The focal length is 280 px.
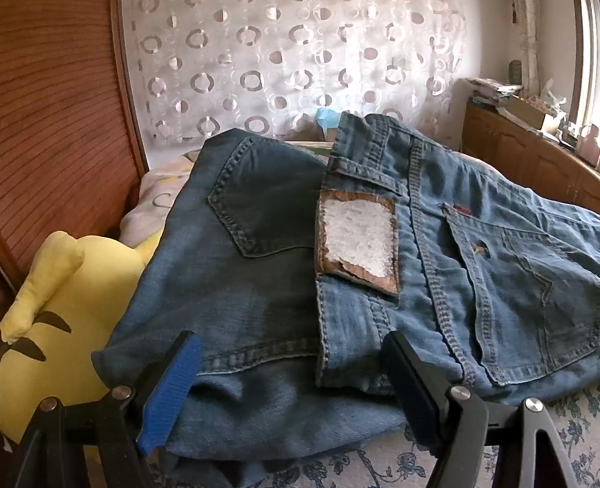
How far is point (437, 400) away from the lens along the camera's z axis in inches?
2.56

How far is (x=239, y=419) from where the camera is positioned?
0.096 meters

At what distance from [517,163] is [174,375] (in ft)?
6.511

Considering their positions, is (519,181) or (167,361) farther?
(519,181)

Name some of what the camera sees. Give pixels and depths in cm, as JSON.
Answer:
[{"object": "pants", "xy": [389, 276], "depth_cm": 15.6}]

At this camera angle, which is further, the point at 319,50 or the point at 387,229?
the point at 319,50

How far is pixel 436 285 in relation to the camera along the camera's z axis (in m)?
0.163

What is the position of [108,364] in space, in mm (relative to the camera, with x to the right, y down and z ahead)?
(-98, 60, 112)

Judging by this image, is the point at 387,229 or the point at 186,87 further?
the point at 186,87

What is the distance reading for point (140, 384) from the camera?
6.9 centimetres

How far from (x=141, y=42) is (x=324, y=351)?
2.083 m

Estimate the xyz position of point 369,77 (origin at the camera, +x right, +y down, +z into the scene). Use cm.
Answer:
(47.4, -112.5, 164.1)

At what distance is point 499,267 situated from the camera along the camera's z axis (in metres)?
0.188

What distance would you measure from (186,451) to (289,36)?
1940 mm

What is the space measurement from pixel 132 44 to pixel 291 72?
110.6 cm

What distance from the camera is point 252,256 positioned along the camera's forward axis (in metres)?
0.178

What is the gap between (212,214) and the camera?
20.7 cm

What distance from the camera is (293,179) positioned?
23.6 centimetres
